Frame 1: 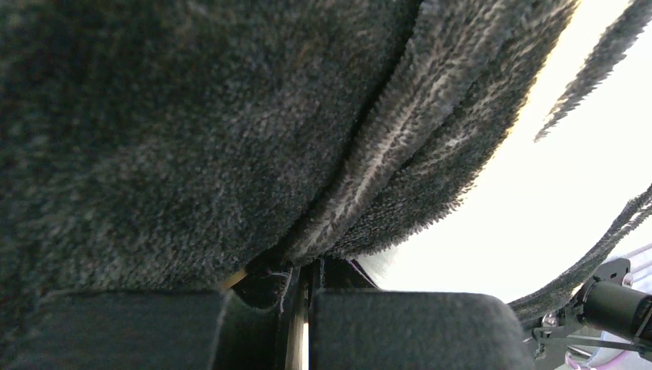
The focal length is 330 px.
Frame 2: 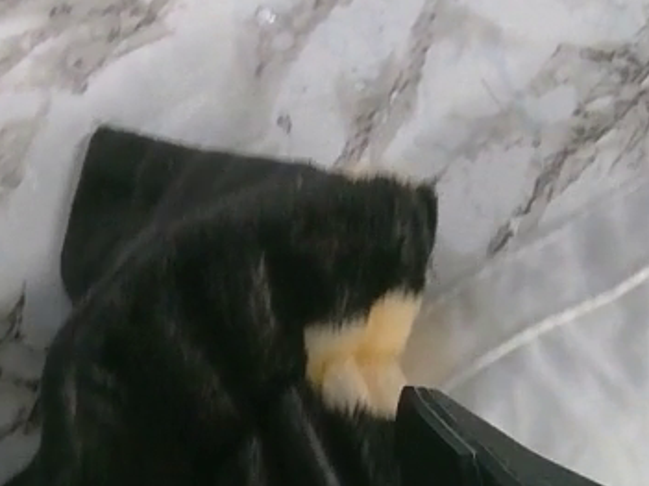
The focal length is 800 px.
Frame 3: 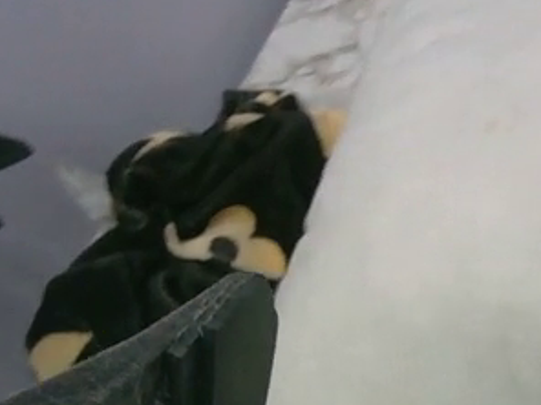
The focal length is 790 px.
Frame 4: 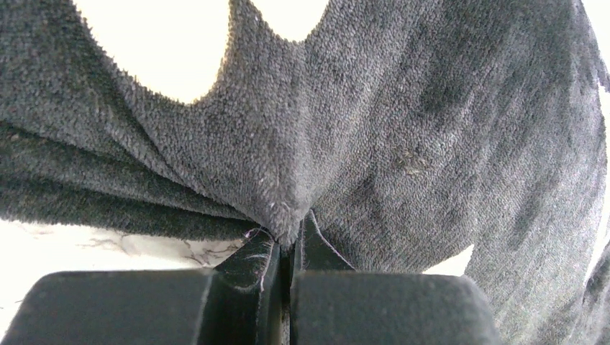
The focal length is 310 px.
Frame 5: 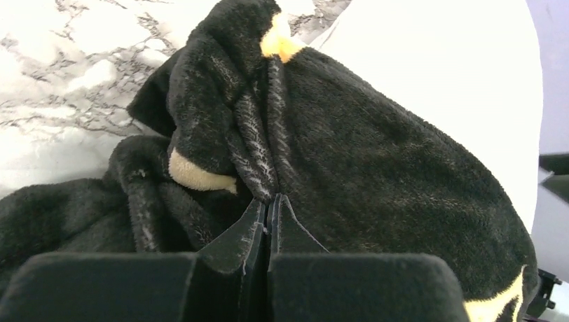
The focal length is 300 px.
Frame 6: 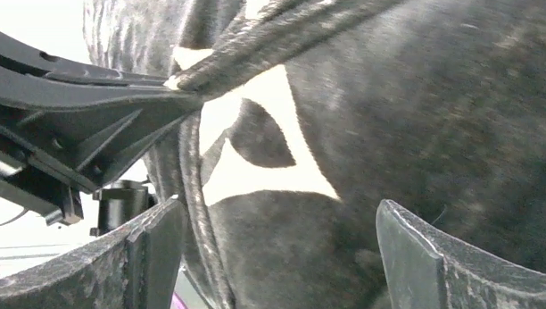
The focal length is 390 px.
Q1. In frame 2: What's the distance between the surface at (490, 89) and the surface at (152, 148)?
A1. 17.9 centimetres

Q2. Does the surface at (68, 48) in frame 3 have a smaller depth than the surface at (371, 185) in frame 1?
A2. No

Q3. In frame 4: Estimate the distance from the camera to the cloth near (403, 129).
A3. 13.8 centimetres

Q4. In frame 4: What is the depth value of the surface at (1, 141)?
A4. 9.1 centimetres

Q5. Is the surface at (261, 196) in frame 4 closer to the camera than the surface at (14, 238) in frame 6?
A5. Yes

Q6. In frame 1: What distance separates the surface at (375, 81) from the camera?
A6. 6.7 centimetres

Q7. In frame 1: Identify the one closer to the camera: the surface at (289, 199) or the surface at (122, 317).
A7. The surface at (122, 317)

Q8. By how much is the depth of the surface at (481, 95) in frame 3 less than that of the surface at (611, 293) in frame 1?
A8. 5.9 centimetres

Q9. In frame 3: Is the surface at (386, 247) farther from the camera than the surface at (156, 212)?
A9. No

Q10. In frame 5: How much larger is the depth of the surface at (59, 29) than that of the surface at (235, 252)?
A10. 16.4 centimetres

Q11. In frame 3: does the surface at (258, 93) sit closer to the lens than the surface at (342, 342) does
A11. No

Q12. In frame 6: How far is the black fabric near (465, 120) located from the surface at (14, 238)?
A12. 74.4 centimetres

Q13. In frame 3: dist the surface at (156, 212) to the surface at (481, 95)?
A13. 38.3 centimetres

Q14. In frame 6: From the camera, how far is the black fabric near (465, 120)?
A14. 15.6 centimetres

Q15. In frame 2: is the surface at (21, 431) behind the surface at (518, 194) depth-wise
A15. No

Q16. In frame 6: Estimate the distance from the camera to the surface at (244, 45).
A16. 19.5 centimetres

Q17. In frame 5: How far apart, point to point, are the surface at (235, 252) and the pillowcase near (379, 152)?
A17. 10.9 centimetres

